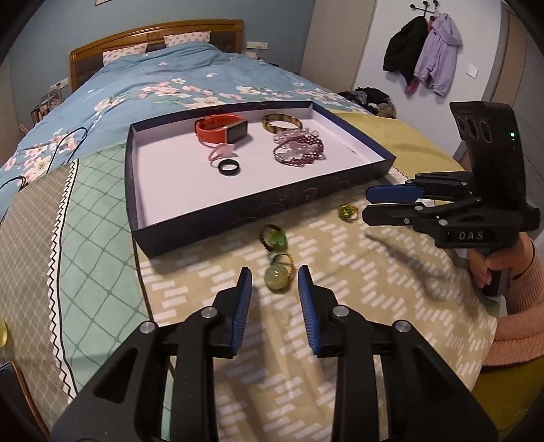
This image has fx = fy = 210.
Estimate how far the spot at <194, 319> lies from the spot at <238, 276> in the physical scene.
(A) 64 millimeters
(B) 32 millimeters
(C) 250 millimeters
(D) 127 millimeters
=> (A)
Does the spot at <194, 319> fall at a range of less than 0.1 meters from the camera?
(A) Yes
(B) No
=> (A)
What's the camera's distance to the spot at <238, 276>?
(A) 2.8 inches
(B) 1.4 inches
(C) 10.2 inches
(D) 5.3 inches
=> (D)
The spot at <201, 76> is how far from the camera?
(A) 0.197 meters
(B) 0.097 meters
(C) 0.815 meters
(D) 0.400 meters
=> (C)
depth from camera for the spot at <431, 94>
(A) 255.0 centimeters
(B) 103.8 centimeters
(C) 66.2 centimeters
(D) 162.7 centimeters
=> (B)
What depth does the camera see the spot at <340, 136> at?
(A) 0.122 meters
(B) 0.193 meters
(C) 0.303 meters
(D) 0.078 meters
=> (C)
